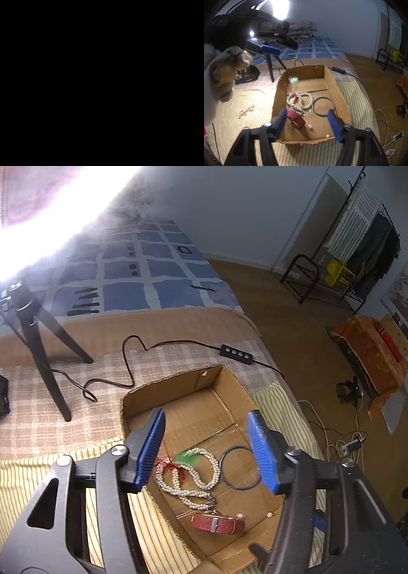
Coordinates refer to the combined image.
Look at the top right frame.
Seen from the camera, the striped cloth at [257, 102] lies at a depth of 27.2 centimeters.
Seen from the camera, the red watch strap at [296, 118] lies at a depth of 16.0 centimeters.
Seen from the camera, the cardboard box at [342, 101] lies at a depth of 18.4 centimeters.
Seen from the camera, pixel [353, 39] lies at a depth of 115.2 centimeters.
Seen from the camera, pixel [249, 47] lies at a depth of 11.6 centimeters.
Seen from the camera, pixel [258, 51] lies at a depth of 13.9 centimeters.
